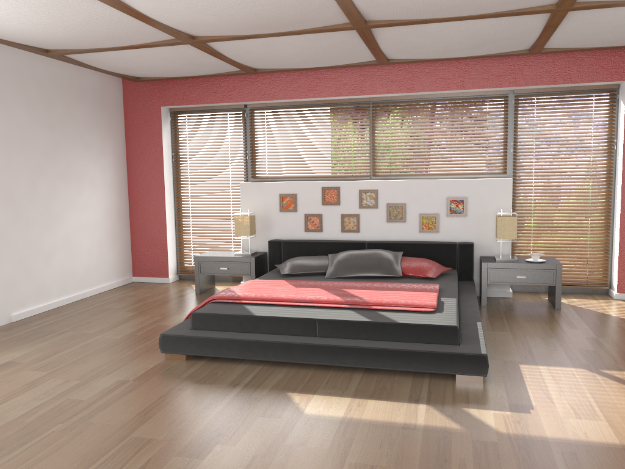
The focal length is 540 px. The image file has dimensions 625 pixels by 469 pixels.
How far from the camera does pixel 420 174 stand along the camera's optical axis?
5857mm

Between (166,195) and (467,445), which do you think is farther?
(166,195)

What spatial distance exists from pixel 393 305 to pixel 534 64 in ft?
10.1

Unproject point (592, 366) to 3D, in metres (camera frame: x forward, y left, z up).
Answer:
(3.52, -1.82, -0.85)

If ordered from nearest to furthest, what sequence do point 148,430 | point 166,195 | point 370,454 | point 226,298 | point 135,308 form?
point 370,454 < point 148,430 < point 226,298 < point 135,308 < point 166,195

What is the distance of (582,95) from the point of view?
5397mm

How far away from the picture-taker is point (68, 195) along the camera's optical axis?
557 centimetres

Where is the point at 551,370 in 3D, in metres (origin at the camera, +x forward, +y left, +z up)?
(3.44, -1.52, -0.87)

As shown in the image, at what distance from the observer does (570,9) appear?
3.71 m

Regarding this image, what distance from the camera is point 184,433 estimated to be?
2691mm

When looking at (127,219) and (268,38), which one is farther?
(127,219)

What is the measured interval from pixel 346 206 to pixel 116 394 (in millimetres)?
3281

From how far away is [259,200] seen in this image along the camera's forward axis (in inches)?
239

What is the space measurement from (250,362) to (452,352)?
4.43 ft

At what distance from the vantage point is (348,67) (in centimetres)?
576

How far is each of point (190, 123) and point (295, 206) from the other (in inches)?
69.0

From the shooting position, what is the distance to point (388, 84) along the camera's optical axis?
5671mm

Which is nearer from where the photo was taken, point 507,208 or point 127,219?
point 507,208

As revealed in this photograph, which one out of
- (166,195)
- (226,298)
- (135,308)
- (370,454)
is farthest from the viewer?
(166,195)

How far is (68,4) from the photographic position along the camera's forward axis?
341 centimetres

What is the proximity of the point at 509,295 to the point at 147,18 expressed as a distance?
4160 millimetres

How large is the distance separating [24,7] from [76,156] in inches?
95.7

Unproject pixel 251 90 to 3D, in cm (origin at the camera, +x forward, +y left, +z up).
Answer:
(605, 68, 161)
